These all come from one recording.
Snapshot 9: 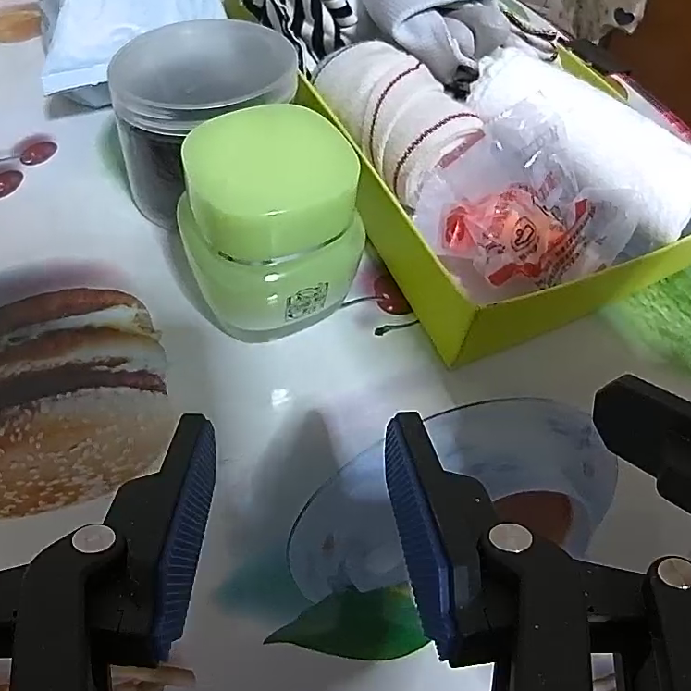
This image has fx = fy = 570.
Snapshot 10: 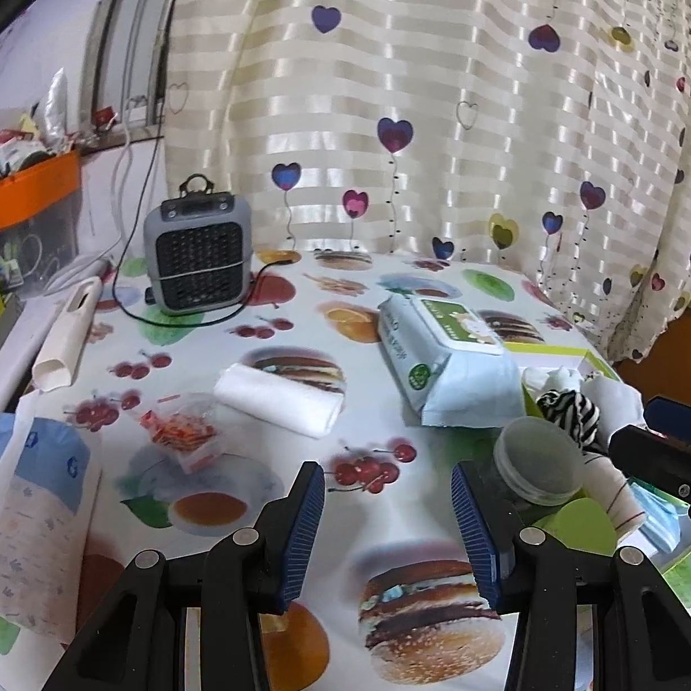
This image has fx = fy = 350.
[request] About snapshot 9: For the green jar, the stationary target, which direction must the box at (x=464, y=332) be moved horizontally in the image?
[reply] left
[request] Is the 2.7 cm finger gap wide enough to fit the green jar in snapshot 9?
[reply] no
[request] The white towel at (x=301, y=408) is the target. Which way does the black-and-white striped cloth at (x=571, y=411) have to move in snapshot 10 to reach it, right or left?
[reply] left
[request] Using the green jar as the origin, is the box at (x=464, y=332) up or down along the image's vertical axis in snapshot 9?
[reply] down
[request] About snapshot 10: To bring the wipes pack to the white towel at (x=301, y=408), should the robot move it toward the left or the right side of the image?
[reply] left
